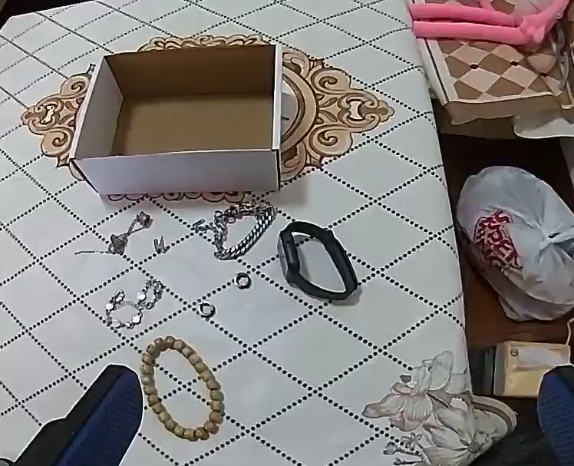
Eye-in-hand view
The photo places the stiff black watch @ (316, 261) at a depth of 40.6 cm.
In the real scene, the spot at (531, 410) and the stiff black watch @ (316, 261) are separated by 56.9 cm, point to point.
When the spot at (15, 424) and the spot at (526, 283) are compared by distance to the camera, the closer is the spot at (15, 424).
The range from the camera to the spot at (531, 410) is 70.2 cm.
The 3D distance between the spot at (461, 347) and the spot at (130, 459) comes to 29.4 cm.
The photo places the spot at (252, 426) at a depth of 35.4 cm.
Looking through the camera, the spot at (130, 459) is about 34.4 cm away.
